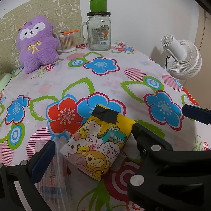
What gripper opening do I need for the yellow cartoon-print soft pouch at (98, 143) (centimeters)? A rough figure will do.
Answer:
5 cm
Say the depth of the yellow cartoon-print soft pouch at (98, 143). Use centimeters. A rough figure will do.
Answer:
9 cm
